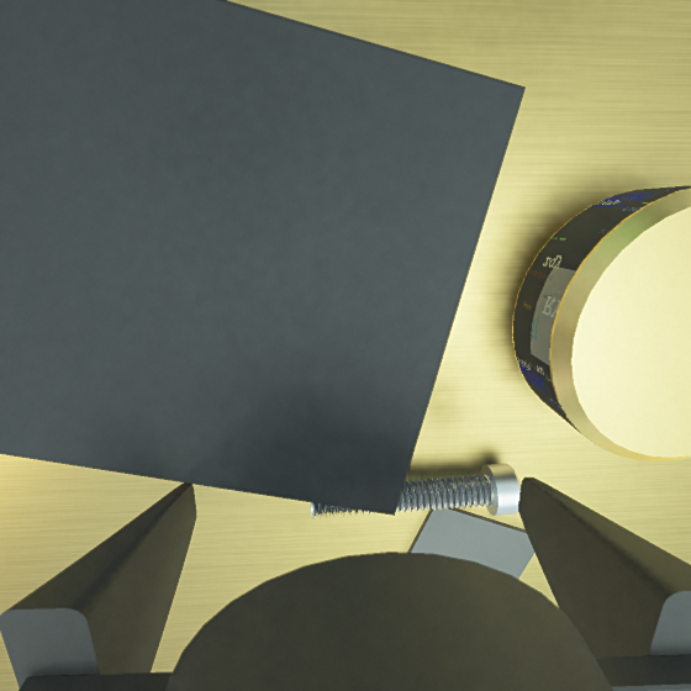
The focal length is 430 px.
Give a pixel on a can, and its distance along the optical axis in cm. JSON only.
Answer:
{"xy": [615, 323], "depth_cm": 12.1}

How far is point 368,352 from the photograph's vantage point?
0.106 m

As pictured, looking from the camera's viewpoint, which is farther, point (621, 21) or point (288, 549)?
point (288, 549)

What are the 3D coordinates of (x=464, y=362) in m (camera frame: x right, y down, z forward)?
(0.044, 0.006, 0.159)

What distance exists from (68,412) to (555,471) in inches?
6.80

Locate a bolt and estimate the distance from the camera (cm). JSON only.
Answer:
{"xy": [454, 492], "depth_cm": 16.0}

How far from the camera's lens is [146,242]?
0.095m

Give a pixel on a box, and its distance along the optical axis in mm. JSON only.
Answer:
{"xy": [232, 243], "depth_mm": 96}

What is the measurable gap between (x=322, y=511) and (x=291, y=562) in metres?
0.040

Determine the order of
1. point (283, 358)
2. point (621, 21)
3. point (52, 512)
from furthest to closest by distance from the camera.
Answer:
point (52, 512)
point (621, 21)
point (283, 358)

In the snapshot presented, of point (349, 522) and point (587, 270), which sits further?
point (349, 522)

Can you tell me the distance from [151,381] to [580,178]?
0.146m

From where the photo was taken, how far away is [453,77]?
0.089m

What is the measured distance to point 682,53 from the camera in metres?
0.133

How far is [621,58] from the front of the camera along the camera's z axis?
0.133m

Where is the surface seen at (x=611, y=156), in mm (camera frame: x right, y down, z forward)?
(87, -62, 141)

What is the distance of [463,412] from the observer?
0.165 meters

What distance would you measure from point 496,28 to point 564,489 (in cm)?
16.8

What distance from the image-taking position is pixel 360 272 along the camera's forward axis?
0.100 m

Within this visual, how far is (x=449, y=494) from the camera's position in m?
0.161
